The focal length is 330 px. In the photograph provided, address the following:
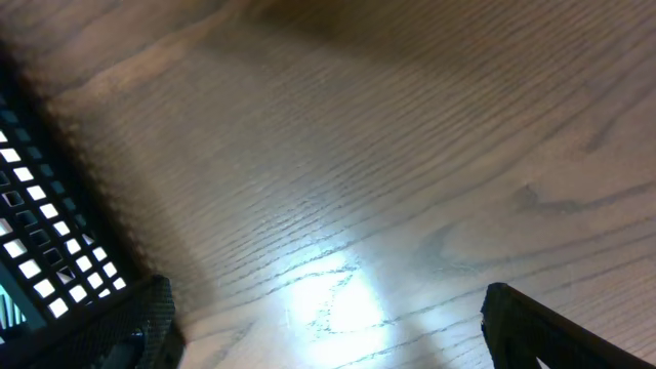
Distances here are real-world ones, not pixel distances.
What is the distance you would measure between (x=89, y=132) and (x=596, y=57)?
1.070ft

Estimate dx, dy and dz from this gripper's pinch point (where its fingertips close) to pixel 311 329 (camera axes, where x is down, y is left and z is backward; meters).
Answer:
(0.074, 0.010, -0.152)

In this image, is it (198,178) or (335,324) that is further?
(335,324)

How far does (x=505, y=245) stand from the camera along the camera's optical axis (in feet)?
0.752

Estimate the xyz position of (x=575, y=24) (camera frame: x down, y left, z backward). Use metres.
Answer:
(-0.095, -0.150, -0.198)

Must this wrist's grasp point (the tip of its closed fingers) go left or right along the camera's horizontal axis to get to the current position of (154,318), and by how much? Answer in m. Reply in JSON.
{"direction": "left", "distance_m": 0.045}

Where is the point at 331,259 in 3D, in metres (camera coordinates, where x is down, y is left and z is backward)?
(0.054, -0.005, -0.235)

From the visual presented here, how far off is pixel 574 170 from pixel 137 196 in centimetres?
29.4

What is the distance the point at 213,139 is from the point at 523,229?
8.57 inches

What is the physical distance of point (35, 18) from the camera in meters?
0.205

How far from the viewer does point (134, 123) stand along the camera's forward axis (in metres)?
0.218

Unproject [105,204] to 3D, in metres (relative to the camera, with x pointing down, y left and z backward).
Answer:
(0.015, 0.153, -0.230)

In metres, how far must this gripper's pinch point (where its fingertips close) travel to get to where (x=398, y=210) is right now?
0.141

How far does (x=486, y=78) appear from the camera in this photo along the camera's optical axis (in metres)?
0.206

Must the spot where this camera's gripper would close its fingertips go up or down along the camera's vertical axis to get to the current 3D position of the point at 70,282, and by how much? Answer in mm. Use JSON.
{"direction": "down", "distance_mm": 20}

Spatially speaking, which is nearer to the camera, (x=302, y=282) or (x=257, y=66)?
(x=257, y=66)

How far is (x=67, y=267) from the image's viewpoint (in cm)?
18.4

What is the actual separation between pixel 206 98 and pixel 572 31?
0.752ft

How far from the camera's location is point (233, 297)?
0.798 feet

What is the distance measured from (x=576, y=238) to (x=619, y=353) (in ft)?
0.672

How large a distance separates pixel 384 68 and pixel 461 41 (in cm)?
4.9

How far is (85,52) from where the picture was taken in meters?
0.209

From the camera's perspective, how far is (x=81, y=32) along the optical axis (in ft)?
0.677

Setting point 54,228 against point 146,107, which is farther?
point 146,107

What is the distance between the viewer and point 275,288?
9.47 inches
